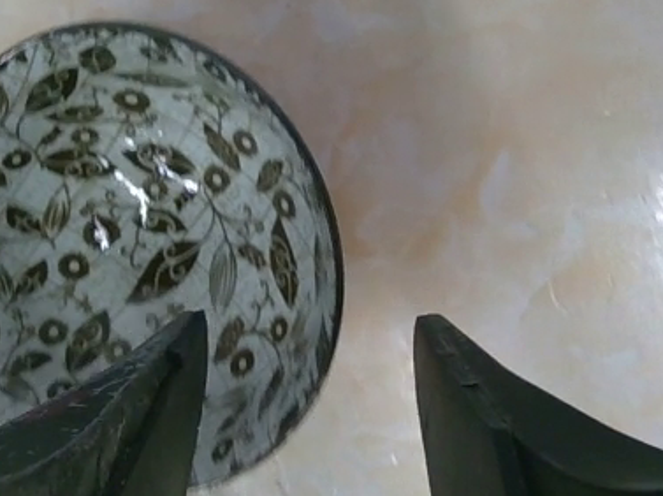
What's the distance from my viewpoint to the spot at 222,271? 8.2 in
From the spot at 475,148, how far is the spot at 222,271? 3.3 in
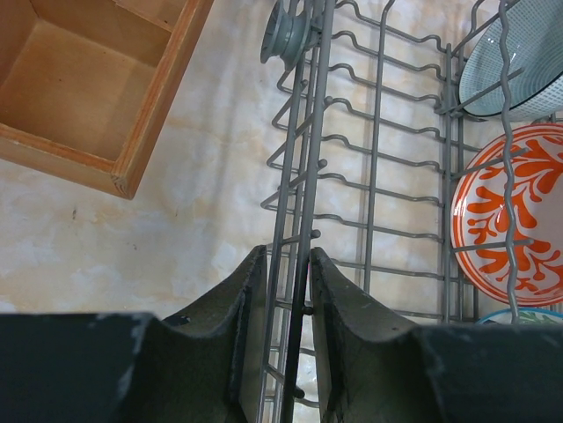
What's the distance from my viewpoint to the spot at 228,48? 9.6 in
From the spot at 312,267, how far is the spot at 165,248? 4.6 in
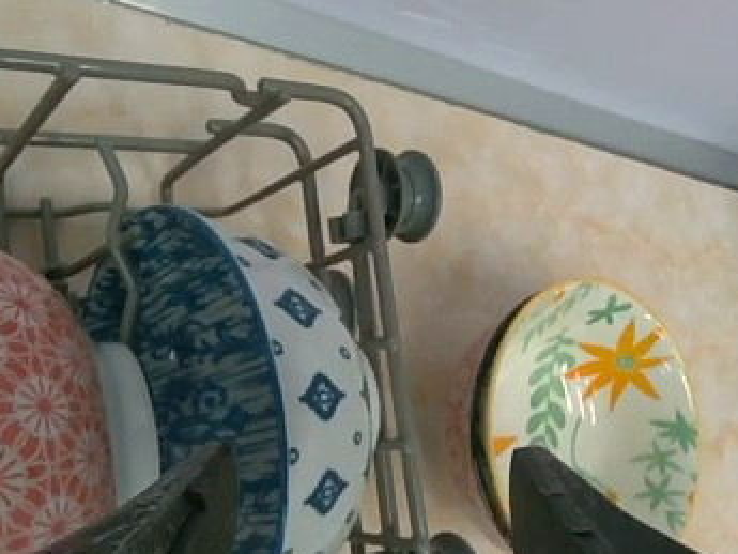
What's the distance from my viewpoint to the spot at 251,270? 7.7 in
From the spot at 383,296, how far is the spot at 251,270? 2.3 in
